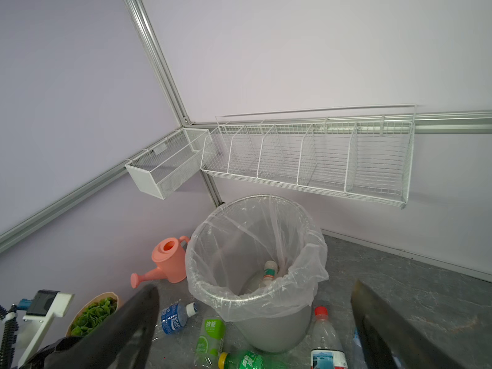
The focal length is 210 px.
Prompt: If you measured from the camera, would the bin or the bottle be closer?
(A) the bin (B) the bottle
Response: A

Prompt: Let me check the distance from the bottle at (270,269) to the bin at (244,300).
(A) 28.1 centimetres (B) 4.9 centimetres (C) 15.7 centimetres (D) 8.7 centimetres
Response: A

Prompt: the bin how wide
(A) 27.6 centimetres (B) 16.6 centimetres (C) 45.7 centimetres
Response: A

